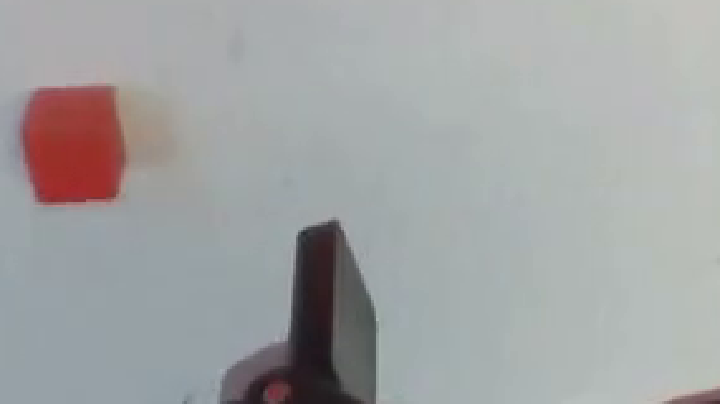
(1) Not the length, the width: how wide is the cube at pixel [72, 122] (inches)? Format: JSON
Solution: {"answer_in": 1.3}
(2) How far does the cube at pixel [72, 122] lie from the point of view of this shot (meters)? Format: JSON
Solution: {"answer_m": 0.527}
